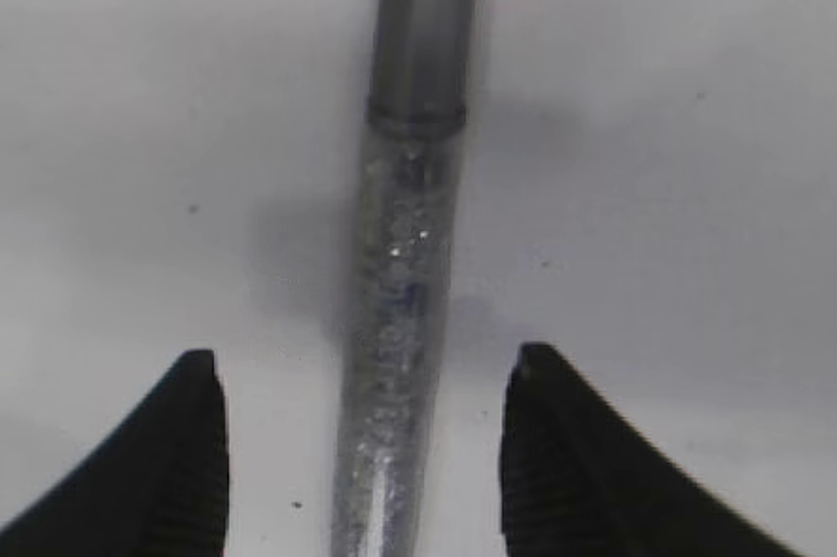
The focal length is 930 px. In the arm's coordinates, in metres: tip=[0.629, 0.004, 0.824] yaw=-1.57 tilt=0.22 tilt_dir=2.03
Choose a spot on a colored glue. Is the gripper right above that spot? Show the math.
Colored glue: pixel (402, 330)
Spot straight below the gripper: (379, 299)
Offset right in the picture: about 0.003 m
Offset up in the picture: about -0.005 m
Picture right, in the arm's axes = (cos(yaw), sin(yaw)) = (cos(-1.57), sin(-1.57)) = (0.001, -1.000)
Picture up, in the arm's axes = (-sin(yaw), cos(yaw)) = (1.000, 0.001)
Move = offset right * picture right + offset up * picture up = 0.003 * (0.001, -1.000) + (-0.005) * (1.000, 0.001) = (-0.005, -0.003) m
Target = tip + move = (0.629, 0.004) + (-0.005, -0.003) = (0.624, 0.001) m
Distance to move = sqrt((-0.005)^2 + (-0.003)^2) = 0.006 m
Lined up (within 0.02 m)? 0.006 < 0.02, so yes
